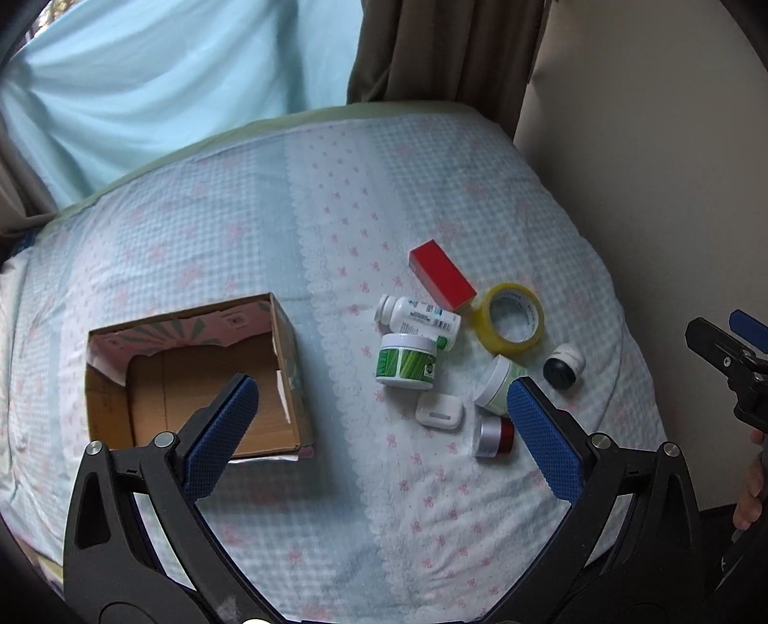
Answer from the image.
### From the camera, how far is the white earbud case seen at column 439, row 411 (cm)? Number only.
33.2

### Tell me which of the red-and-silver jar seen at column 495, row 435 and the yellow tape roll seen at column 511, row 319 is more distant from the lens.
yellow tape roll

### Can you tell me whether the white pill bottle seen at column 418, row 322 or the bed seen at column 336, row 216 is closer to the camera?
white pill bottle

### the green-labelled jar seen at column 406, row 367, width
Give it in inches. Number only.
2.5

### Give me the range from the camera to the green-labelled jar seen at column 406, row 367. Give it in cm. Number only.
30.7

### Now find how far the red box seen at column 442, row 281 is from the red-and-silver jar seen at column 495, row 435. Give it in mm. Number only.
204

